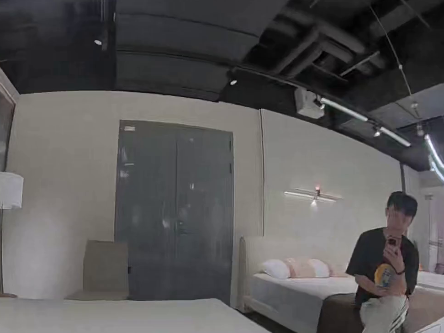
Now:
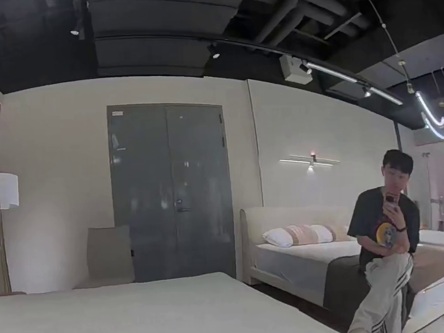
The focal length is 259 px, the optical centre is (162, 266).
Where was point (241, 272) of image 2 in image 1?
[236, 300]
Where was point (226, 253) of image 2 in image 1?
[222, 279]
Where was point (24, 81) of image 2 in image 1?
[42, 84]
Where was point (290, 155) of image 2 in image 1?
[295, 187]
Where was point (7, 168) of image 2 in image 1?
[14, 168]
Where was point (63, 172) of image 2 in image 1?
[69, 180]
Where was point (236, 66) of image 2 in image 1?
[252, 94]
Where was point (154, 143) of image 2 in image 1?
[163, 162]
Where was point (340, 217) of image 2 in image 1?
[338, 254]
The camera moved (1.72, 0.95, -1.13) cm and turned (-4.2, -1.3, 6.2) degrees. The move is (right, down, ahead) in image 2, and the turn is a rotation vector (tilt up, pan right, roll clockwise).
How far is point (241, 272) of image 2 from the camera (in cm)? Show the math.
In image 1: (236, 300)
Lens distortion: small
Corrected for the turn = (236, 300) rotated by (4.2, 1.3, -6.2) degrees = (244, 273)
Shift in x = 244 − 241 = 3 px, too small to triangulate
Estimated depth ≈ 321.4 cm
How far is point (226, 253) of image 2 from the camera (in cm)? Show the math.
In image 1: (222, 279)
Lens distortion: small
Corrected for the turn = (222, 279) rotated by (4.2, 1.3, -6.2) degrees = (228, 253)
Shift in x = 228 − 226 = 2 px, too small to triangulate
Estimated depth ≈ 318.2 cm
